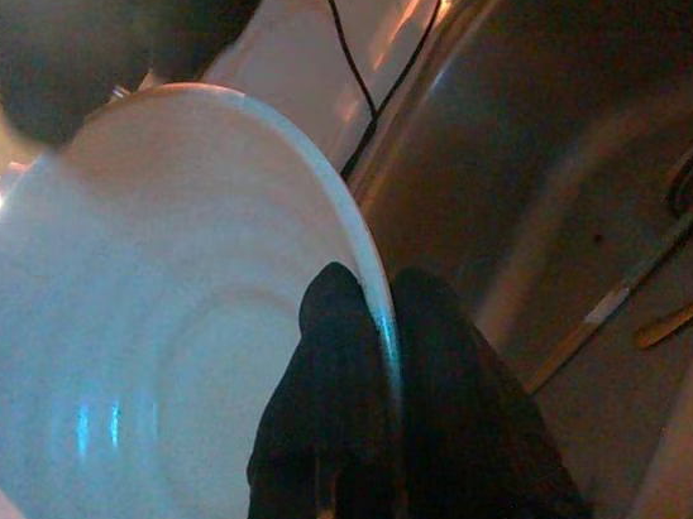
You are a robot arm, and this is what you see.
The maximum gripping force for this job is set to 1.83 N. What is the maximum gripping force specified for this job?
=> The maximum gripping force is 1.83 N.
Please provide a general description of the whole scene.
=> A dark two-fingered gripper is positioned at the rim of a round white dish, with one finger on either side of the edge. To the right is a metal sink with long, thin items lying in it. A dark cable runs across the pale surface near the top of the photo.
what's the real distance the surface at (x=404, y=346) to the round white bowl at (x=146, y=332)
A rough figure will do. Don't use digits.
=> one hundred twenty-three millimetres
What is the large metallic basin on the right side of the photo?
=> A metal sink.
depth of the surface at (x=487, y=299) relative to the surface at (x=235, y=307), how much more
A rough figure will do. Don't use digits.
=> three hundred fourteen millimetres
Camera-to-surface at (x=445, y=495) range? A rough figure will do. Don't use digits.
=> sixty-two millimetres
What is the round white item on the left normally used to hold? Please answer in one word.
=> Food
What distance is the round white bowl at (x=146, y=332) from the camera at? A rough figure will do. Don't use digits.
=> one hundred seventy-two millimetres
